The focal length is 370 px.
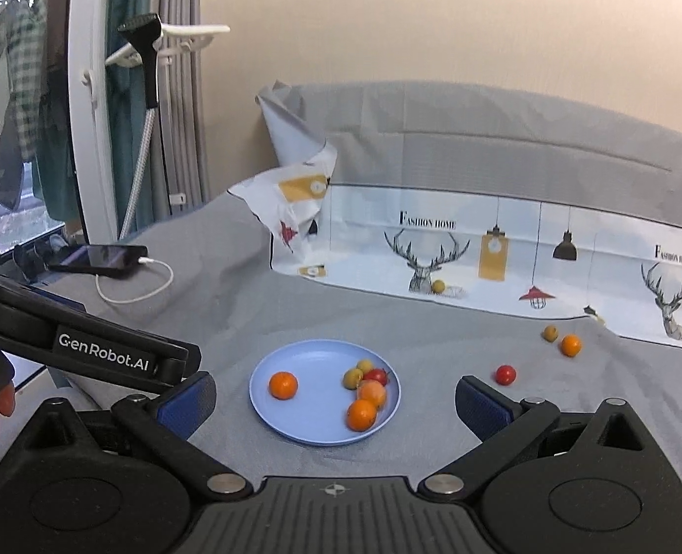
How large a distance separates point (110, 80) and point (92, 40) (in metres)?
0.186

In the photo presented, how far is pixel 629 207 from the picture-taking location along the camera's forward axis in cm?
61.2

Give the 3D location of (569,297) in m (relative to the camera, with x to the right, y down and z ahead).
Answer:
(0.484, 0.040, 0.676)

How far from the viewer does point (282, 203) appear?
787mm

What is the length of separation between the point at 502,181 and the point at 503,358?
15.10 inches

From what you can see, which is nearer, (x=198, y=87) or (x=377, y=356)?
(x=377, y=356)

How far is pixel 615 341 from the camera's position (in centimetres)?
52.4

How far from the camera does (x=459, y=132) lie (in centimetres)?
72.5

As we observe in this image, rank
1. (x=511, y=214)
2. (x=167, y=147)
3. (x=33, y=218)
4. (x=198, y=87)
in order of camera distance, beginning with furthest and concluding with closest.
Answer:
(x=33, y=218) → (x=198, y=87) → (x=167, y=147) → (x=511, y=214)

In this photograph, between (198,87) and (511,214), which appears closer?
(511,214)

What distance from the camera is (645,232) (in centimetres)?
60.3

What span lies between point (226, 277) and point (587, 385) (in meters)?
0.611

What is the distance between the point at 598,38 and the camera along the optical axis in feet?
2.011

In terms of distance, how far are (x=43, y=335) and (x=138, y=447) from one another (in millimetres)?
70

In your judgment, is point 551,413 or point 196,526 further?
point 551,413

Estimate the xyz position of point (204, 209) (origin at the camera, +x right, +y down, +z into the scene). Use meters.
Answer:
(-0.255, -0.127, 0.654)

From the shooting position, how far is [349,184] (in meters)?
0.824

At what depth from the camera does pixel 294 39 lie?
2.984 feet

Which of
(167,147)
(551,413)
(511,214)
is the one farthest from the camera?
(167,147)

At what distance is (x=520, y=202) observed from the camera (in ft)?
2.327

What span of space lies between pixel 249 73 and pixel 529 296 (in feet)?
3.269

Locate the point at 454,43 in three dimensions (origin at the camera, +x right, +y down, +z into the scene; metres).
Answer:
(0.287, -0.590, 0.768)

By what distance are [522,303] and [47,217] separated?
2.791 m
